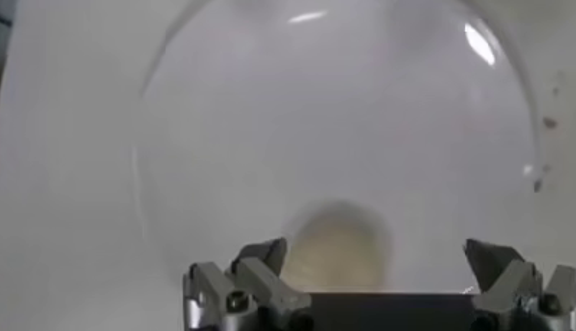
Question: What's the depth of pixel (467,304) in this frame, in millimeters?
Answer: 155

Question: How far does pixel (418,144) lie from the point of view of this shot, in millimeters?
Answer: 382

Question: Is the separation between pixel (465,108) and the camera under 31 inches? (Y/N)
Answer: Y

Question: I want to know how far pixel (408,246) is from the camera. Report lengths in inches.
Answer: 15.3

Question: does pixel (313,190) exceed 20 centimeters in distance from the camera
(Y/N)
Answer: Y

